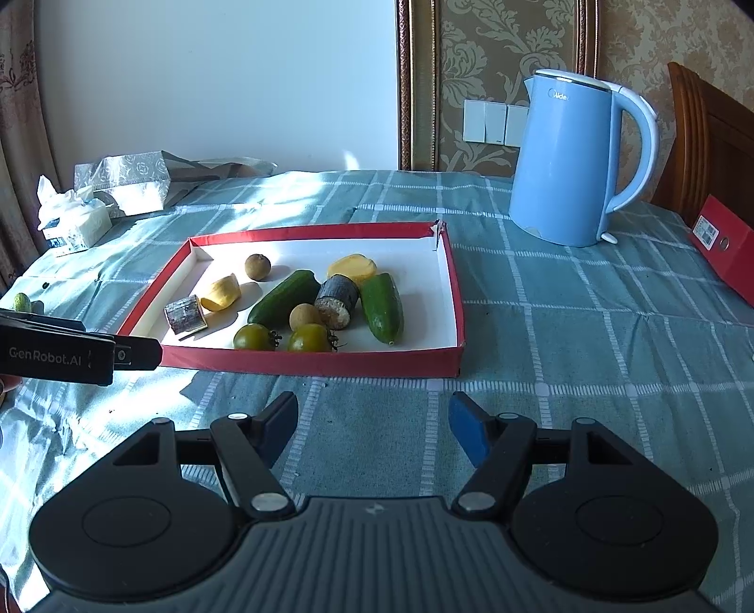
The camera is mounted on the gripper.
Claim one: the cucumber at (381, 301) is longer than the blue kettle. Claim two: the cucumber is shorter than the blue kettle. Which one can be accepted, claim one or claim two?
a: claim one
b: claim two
b
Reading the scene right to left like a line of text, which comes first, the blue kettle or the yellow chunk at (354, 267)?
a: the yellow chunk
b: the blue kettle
b
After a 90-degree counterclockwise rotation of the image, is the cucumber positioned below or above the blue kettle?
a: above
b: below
b
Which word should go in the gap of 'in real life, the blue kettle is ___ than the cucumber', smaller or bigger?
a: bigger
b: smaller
a
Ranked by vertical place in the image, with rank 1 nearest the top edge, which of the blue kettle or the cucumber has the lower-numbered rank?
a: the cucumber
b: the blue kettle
b
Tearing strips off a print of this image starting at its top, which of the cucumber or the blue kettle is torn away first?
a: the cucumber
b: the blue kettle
b
